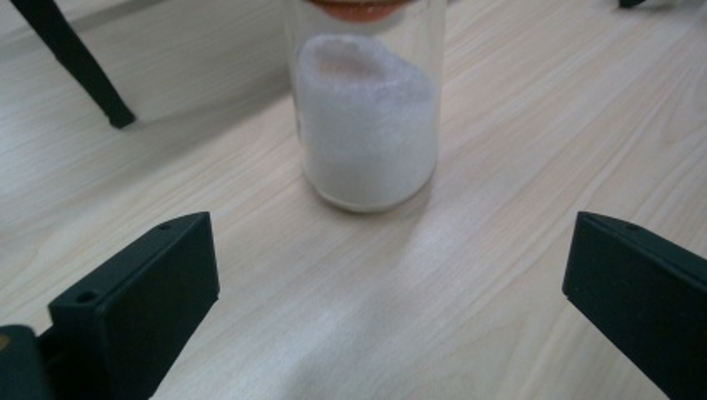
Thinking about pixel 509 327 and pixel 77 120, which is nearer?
pixel 509 327

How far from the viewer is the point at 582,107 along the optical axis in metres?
0.254

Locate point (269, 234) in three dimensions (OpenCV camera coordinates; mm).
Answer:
(-49, 20, 211)

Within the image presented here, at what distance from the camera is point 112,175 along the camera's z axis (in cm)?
24.1

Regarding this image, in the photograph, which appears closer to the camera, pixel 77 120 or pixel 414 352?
pixel 414 352

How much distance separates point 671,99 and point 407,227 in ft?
0.717

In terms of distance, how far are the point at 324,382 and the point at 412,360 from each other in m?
0.042

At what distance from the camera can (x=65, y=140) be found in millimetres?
264

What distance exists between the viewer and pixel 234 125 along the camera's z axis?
26.6 cm

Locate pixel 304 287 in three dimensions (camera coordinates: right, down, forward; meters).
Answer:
(-0.026, 0.046, 0.192)

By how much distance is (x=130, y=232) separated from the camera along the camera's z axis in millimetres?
214

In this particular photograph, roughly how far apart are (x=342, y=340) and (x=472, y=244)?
86mm

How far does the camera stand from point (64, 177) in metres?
0.242

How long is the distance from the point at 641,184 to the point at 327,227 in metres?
0.188

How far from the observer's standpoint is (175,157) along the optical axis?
24.9cm

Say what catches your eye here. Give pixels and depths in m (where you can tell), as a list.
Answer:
- wooden table [516, 107]: 0.259 m
- clear glass jar [367, 125]

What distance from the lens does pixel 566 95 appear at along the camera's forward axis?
0.859 ft
